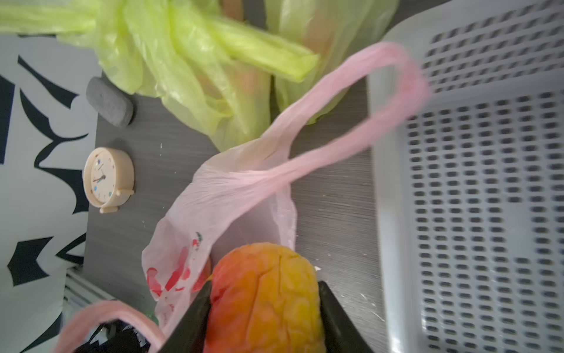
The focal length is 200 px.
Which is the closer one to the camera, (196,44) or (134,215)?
(196,44)

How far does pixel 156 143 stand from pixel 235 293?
0.432 m

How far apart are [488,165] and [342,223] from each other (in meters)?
0.161

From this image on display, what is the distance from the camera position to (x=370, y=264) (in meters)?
0.253

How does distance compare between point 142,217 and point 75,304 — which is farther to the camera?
point 75,304

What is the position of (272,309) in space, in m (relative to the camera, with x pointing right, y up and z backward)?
(0.000, -0.041, -0.066)

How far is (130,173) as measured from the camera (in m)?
0.437

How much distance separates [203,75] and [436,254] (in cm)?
30.1

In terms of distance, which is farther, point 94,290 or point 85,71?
point 85,71

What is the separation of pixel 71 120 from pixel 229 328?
70.5 cm

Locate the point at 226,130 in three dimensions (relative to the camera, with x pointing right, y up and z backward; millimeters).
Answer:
(-56, 54, -242)

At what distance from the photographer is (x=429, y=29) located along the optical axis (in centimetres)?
15.3

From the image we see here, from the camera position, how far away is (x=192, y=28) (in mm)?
149

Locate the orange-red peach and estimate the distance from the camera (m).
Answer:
[265,305], 0.067 m

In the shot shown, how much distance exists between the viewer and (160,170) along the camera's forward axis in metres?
0.412

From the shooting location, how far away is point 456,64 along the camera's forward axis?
17.4 centimetres

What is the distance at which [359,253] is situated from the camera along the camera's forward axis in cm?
25.9

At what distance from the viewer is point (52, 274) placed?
1.677ft
